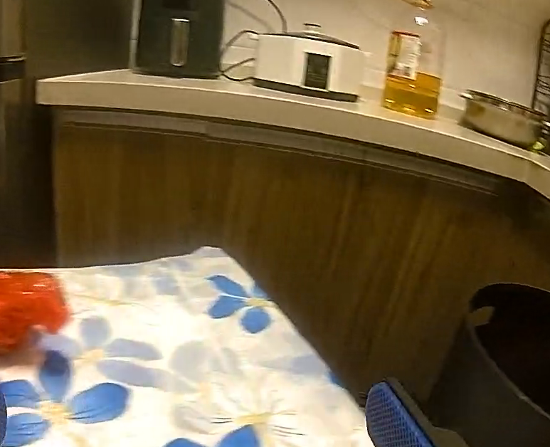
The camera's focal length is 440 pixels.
I'm trying to figure out if the spot at column 511, row 423 or the spot at column 230, row 159 is closer to the camera. Which? Reply in plain English.
Answer:
The spot at column 511, row 423, by the look of it.
What's the additional depth of the spot at column 334, row 134 compared with the spot at column 40, row 401? No need to be exact. Tell me briefly.
Answer:
Something like 0.55 m.
Is distance camera to the spot at column 53, row 191 smaller than 1 m? Write 1 for yes and 0 for no.
Answer:
1
Check whether the distance from the camera to the spot at column 350, row 280 exceeds 0.5 m. Write 1 for yes and 0 for no.
Answer:
1
What's the depth to the spot at column 319, row 284? No need to be exact. Tell me briefly.
Answer:
Close to 0.91 m.
